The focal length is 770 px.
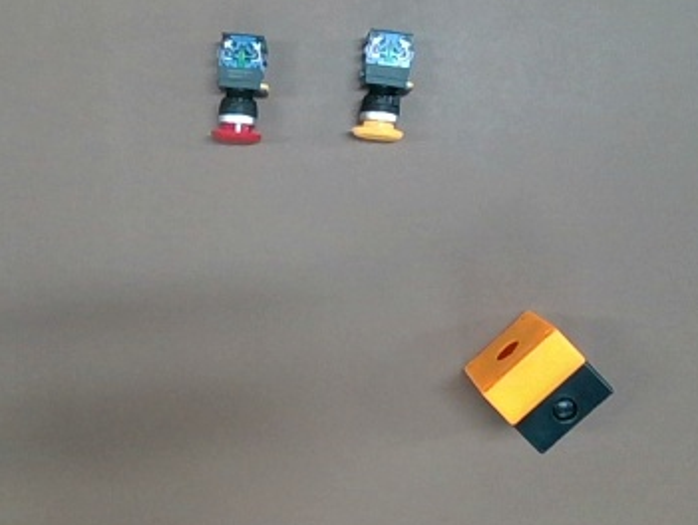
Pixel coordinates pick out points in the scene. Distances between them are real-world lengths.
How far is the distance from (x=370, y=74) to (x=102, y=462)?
0.385 m

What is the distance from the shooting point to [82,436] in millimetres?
627

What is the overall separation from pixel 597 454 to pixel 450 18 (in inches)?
14.73

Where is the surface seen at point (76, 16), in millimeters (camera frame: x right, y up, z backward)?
(-211, 190, -584)

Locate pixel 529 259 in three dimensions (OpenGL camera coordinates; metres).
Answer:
(0.143, 0.002, -0.630)

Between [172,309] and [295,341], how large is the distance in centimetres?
10.4

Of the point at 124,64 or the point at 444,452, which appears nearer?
the point at 124,64

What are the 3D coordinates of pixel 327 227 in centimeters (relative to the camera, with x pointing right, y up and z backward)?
(-1.9, 2.7, -61.7)

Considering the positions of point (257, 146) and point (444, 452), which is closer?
point (257, 146)

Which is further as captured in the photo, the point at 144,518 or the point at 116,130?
the point at 144,518

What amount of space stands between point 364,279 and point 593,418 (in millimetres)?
224

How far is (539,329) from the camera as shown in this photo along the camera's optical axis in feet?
1.927

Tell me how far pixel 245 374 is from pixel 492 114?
0.286 metres

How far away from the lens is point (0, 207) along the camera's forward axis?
1.964 feet

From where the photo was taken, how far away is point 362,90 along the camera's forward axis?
0.605 m

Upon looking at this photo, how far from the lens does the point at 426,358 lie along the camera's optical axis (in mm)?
636

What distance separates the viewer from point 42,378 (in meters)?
0.619

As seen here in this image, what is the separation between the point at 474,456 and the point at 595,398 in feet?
0.407

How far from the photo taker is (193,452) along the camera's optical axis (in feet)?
2.083

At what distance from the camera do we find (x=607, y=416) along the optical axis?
651mm

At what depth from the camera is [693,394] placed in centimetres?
65.2
